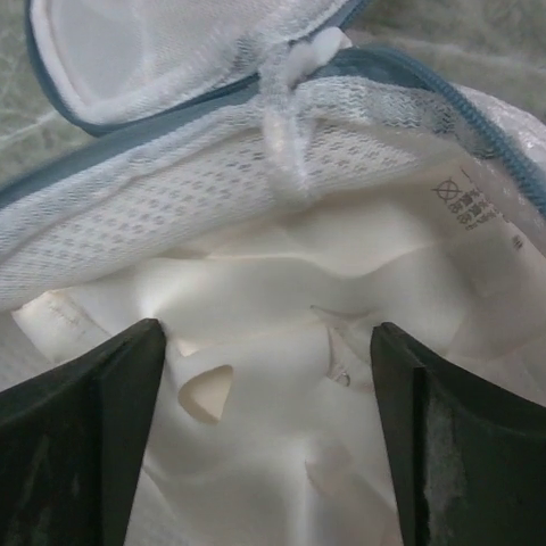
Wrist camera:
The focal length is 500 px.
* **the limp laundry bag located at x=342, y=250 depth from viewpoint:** 15 centimeters
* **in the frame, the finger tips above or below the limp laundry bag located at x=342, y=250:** below
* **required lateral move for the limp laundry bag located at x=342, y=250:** right
